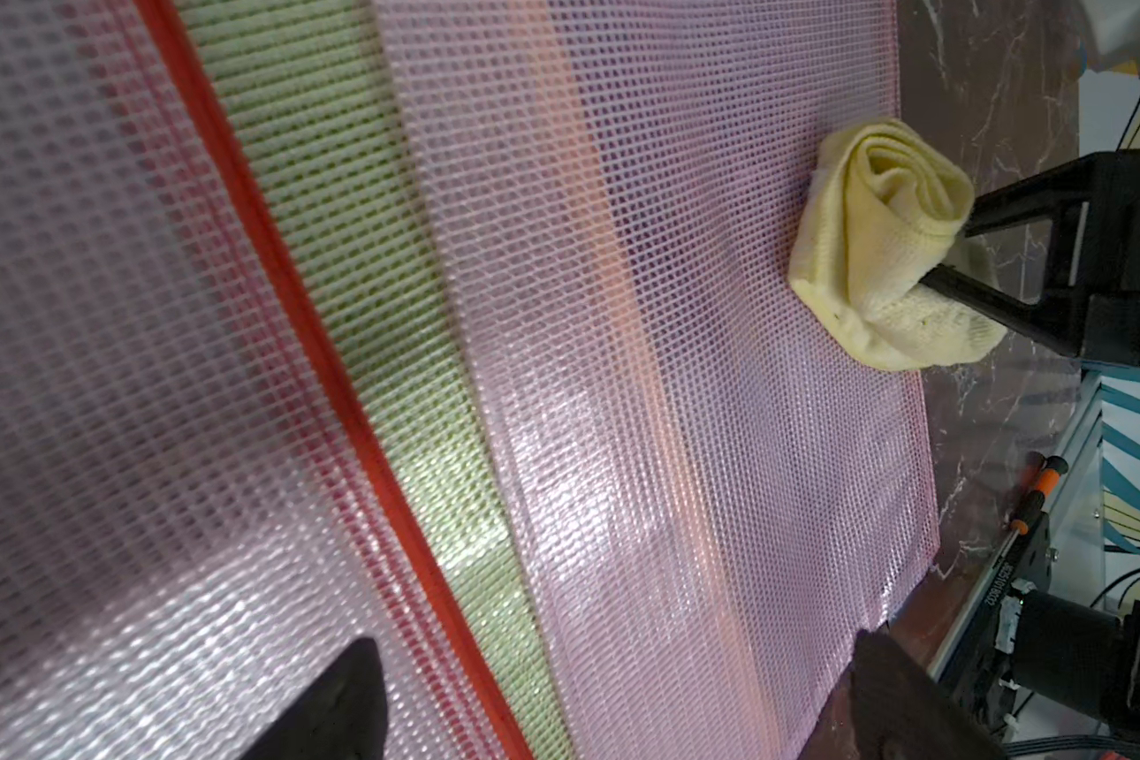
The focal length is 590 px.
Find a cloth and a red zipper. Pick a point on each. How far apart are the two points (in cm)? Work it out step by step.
Cloth: pixel (883, 244), depth ≈ 21.5 cm
Red zipper: pixel (482, 680), depth ≈ 15.5 cm
Offset in the image plane ≈ 17.4 cm
Depth offset = 21.5 − 15.5 = 6.0 cm
Distance = √(offset in the image plane² + depth offset²) = √(17.4² + 6.0²) = 18.4 cm
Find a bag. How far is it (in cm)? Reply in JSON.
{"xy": [643, 163], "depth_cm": 17.8}
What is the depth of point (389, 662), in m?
0.14
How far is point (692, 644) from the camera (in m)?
0.21
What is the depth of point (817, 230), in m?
0.22
